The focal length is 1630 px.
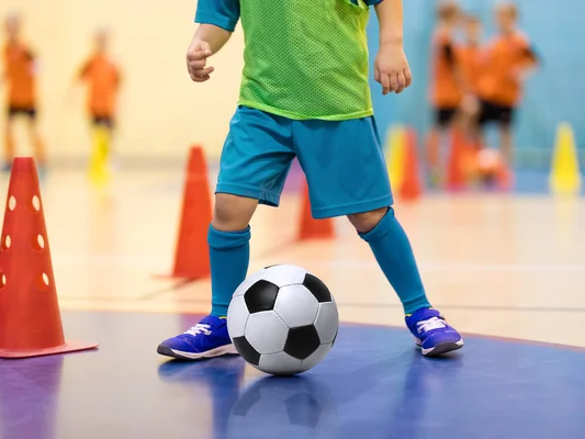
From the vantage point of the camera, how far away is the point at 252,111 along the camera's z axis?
4.91 metres

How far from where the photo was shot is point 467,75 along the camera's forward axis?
64.1 feet

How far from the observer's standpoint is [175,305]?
642 centimetres

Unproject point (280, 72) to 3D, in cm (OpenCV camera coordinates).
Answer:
(-4, -44, 487)

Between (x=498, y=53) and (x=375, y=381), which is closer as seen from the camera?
(x=375, y=381)

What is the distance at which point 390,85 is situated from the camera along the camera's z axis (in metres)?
4.82

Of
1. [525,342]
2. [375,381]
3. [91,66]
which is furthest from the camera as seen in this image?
[91,66]

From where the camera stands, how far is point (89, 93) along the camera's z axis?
22.7 meters

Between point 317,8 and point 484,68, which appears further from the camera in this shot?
point 484,68

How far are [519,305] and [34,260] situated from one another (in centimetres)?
210

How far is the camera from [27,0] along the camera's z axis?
26.3m

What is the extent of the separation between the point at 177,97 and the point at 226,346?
21431 mm

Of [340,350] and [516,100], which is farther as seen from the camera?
[516,100]

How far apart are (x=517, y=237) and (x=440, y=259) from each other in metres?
1.58

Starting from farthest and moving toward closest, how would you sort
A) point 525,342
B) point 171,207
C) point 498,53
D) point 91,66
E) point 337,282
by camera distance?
point 91,66 > point 498,53 > point 171,207 > point 337,282 > point 525,342

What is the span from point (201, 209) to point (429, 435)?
447 cm

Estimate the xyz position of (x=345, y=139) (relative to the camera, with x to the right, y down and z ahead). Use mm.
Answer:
(158, -239, 4899)

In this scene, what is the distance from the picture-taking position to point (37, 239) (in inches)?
202

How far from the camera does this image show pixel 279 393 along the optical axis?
4.19 metres

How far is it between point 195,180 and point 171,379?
11.6 feet

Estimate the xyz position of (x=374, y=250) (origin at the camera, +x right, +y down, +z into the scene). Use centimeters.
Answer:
(26, 10, 510)

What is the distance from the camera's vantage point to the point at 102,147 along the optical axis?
2036cm

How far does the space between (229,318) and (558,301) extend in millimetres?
2237
